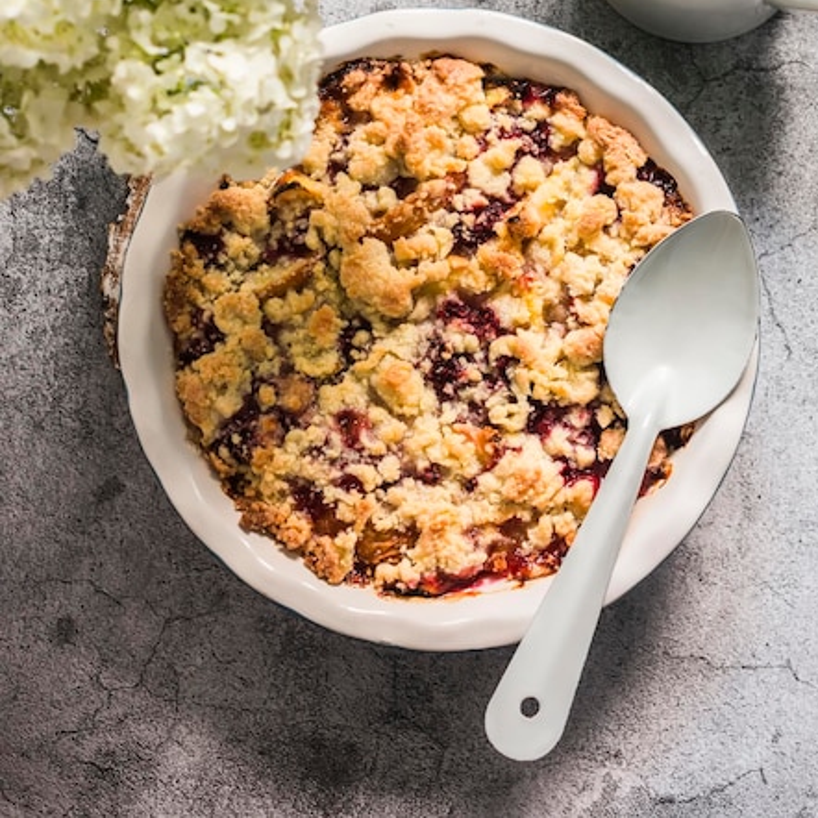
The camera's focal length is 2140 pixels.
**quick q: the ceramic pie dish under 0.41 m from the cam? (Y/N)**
N

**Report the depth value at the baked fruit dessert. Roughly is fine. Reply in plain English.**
It's roughly 0.89 m from the lens.

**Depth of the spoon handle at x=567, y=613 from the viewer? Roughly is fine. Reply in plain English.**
Approximately 0.84 m.

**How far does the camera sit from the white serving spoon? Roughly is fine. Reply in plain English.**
0.88 m.

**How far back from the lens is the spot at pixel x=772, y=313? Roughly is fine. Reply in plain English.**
It's roughly 0.98 m from the lens.

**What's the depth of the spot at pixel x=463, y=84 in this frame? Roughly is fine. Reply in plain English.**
That's 0.89 m.

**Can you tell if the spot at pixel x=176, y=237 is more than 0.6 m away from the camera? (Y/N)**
Y

